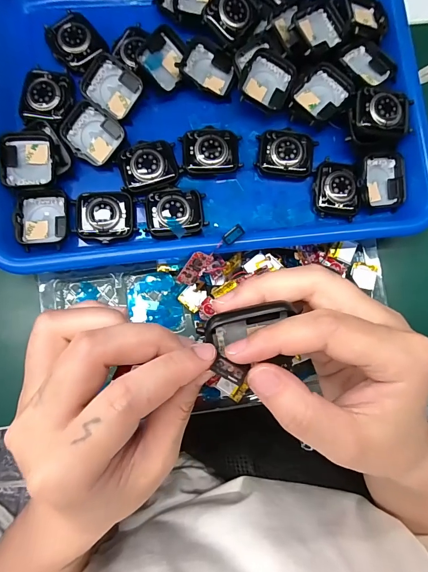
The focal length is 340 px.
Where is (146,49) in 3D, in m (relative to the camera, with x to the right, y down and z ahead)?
(-0.051, -0.178, 0.258)

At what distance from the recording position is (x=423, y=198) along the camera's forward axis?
26.0 centimetres

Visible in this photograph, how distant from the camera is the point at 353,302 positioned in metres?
0.159

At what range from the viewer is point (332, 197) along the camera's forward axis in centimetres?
26.3

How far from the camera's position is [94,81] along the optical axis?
0.262 metres

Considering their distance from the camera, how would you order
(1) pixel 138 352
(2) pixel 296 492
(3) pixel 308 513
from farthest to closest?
(2) pixel 296 492
(3) pixel 308 513
(1) pixel 138 352

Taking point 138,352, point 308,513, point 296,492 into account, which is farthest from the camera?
point 296,492

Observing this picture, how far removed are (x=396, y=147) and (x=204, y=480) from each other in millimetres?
344

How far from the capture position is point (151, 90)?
0.873 ft

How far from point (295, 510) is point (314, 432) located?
15.0cm

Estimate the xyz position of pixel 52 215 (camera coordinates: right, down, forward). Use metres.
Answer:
(-0.119, -0.052, 0.251)

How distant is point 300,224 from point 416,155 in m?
0.103

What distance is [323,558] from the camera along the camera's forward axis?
0.665ft

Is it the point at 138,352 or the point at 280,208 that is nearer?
the point at 138,352

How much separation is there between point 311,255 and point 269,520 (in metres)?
0.194

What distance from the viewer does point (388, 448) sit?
15.1 cm

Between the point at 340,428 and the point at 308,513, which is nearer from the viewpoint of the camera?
the point at 340,428

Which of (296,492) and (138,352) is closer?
(138,352)

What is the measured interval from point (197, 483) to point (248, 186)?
28.3 cm

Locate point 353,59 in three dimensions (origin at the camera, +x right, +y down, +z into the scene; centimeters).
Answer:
(11.1, -18.1, 27.5)

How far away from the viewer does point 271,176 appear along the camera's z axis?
27.0 cm

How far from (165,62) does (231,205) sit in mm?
123

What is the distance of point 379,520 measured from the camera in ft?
0.841
